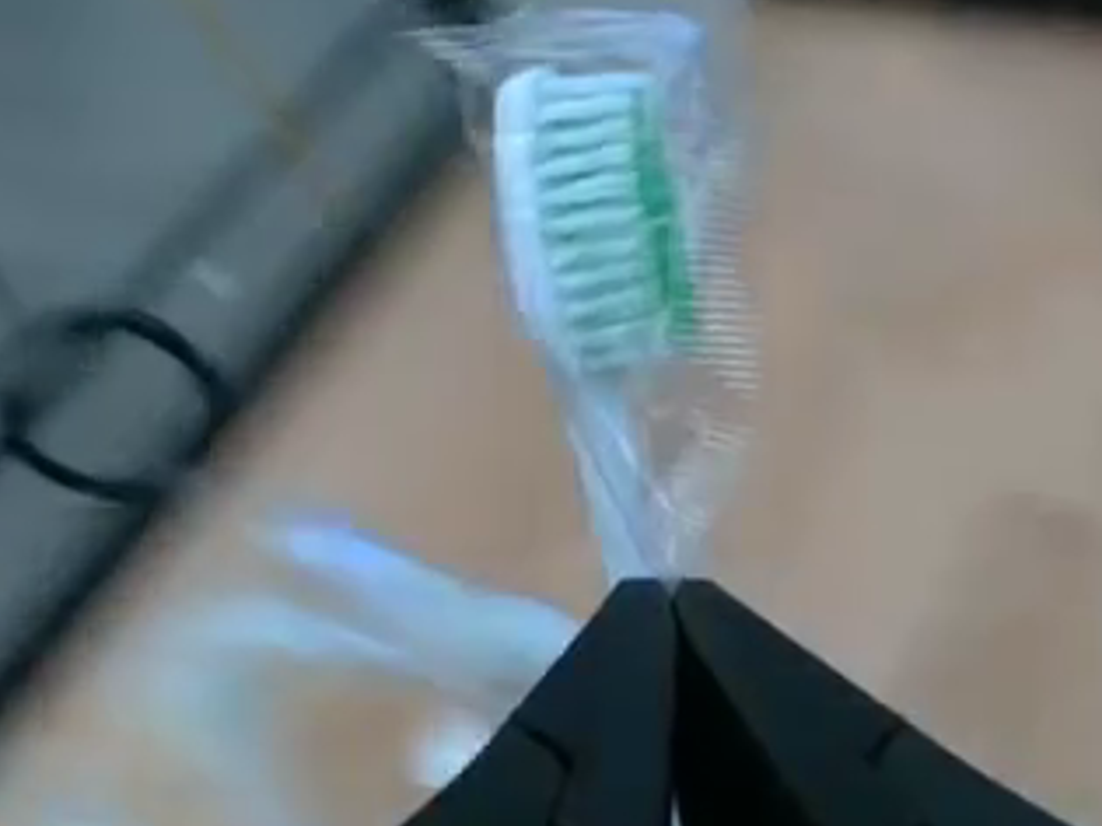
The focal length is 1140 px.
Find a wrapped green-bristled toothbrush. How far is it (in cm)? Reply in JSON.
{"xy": [599, 197], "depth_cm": 11.7}
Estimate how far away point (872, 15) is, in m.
0.588
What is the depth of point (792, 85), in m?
0.568
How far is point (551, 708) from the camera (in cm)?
7.7
